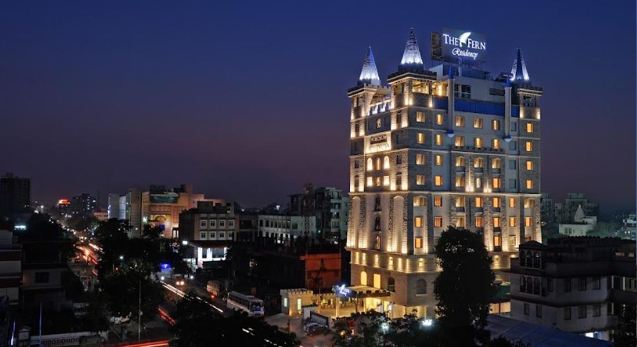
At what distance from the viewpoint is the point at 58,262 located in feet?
208

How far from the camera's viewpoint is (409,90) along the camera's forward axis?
236ft

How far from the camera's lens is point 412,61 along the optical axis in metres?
74.6

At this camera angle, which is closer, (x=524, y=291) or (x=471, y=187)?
(x=524, y=291)

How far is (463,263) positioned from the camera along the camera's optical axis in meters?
54.6

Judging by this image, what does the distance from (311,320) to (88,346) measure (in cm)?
2288

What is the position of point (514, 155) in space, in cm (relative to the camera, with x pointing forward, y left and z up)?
(7900, -2670, 248)

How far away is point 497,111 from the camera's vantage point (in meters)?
77.8

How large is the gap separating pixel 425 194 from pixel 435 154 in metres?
5.47

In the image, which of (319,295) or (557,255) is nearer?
(557,255)

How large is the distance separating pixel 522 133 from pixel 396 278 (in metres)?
27.4

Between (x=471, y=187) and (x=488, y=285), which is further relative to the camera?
(x=471, y=187)

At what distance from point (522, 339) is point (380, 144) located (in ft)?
129

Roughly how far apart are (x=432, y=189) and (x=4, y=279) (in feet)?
158

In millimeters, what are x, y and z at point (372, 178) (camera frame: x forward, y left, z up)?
(77875, -7271, -739)

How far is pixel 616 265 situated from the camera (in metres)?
54.0

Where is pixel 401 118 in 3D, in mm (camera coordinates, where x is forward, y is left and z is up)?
(72438, -10380, 6908)

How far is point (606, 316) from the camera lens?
53562 millimetres

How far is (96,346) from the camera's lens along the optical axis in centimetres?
4794

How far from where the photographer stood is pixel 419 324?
36.8 meters

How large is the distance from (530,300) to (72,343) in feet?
134
